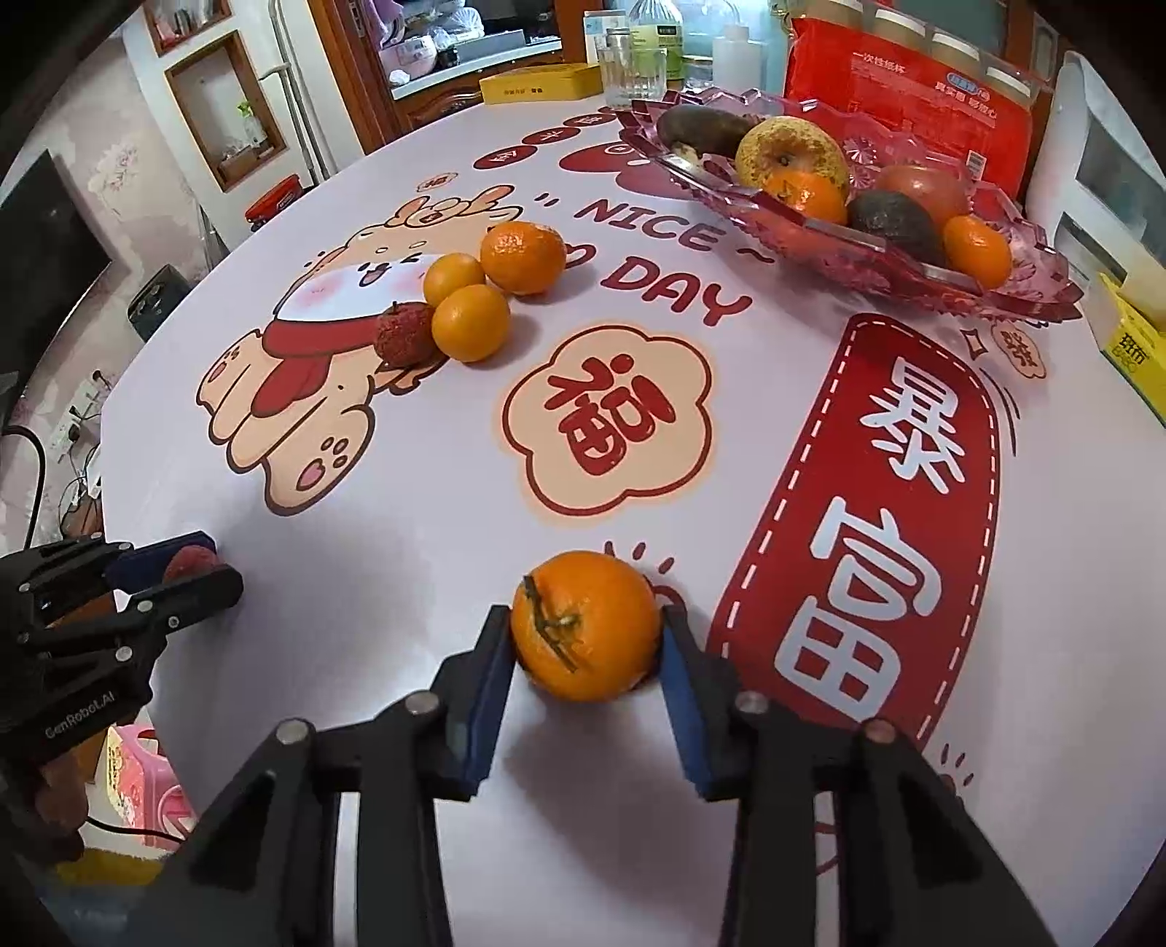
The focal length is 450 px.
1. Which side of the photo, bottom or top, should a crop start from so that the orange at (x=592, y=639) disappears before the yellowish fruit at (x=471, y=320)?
bottom
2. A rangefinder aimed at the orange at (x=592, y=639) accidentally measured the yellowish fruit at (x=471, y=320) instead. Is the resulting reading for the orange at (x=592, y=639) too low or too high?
too high
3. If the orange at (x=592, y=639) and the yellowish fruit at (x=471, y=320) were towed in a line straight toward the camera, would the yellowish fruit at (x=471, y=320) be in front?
no
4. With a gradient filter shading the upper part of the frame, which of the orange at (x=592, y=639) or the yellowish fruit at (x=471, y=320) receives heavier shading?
the yellowish fruit
